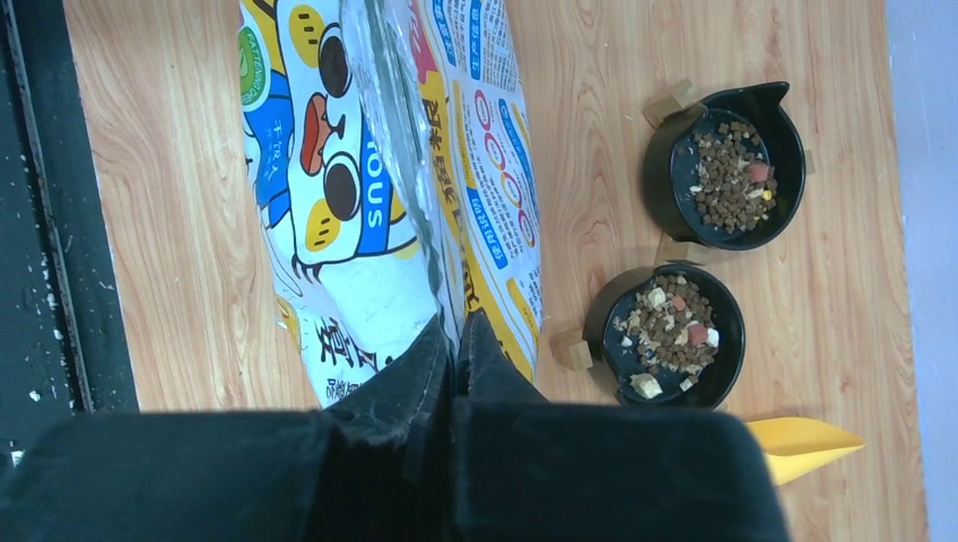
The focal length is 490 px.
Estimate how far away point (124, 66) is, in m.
0.33
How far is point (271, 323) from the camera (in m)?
0.36
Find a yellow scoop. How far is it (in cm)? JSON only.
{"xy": [803, 443], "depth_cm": 41.2}
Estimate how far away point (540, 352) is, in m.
0.41
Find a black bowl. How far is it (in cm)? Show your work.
Position in the image: (749, 104)
Opposite edges: (643, 186), (803, 158)
Apparent size = √((803 − 643)² + (186 − 158)²) = 162 px
True size ≈ 13.2 cm
Depth = focal length × true size ÷ apparent size = 490 × 13.2 ÷ 162 = 39.9 cm
